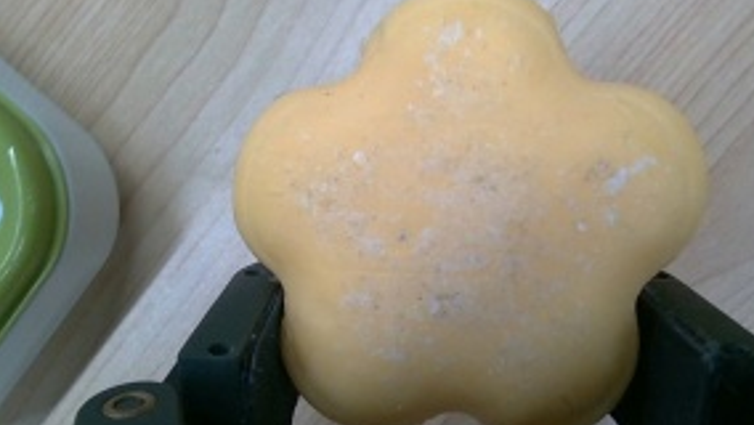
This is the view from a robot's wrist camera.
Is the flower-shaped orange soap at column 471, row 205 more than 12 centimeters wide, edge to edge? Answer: Nope.
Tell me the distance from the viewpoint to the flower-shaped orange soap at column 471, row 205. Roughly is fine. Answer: 0.07 meters.
